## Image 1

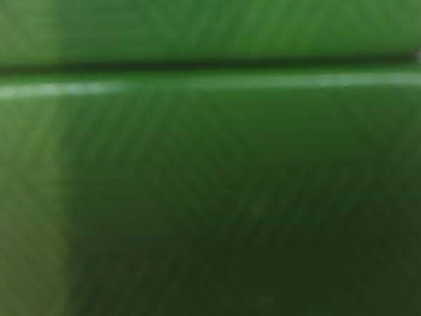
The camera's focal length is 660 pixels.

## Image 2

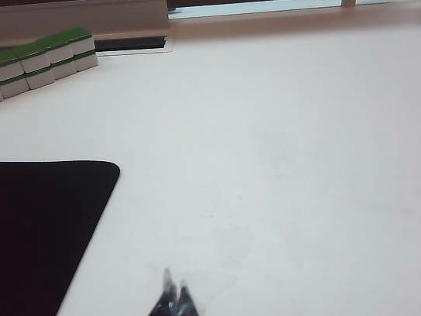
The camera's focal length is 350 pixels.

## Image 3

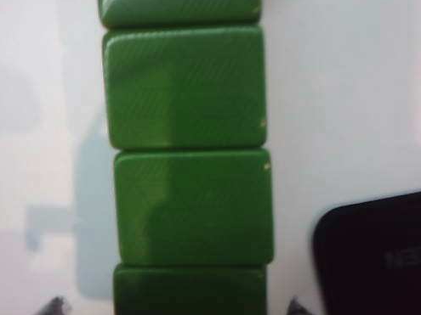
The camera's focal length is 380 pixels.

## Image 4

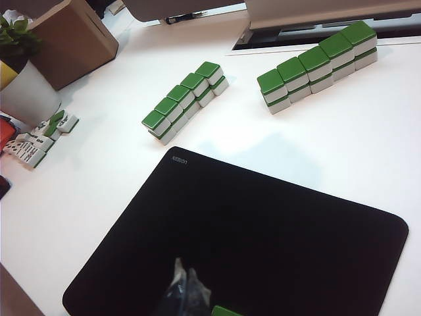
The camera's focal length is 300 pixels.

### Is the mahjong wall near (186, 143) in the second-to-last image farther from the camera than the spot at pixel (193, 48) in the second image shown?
no

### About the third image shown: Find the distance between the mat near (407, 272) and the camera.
approx. 14.3 cm

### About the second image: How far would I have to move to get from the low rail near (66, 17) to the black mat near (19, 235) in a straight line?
approx. 46.6 cm

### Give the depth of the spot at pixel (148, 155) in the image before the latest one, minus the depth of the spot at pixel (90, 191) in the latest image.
-45.3 cm

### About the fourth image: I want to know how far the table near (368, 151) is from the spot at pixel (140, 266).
approx. 32.4 cm

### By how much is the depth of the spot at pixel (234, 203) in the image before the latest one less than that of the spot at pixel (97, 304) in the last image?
29.3 cm

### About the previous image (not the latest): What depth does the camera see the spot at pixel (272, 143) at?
approx. 14.7 cm

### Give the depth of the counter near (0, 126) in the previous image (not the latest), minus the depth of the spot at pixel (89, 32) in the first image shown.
9.8 cm

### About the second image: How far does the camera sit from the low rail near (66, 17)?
approx. 60.3 cm

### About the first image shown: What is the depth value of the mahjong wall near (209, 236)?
approx. 5.9 cm

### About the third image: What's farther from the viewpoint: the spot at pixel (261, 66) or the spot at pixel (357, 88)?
the spot at pixel (357, 88)

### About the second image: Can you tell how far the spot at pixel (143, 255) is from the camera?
approx. 24.5 cm

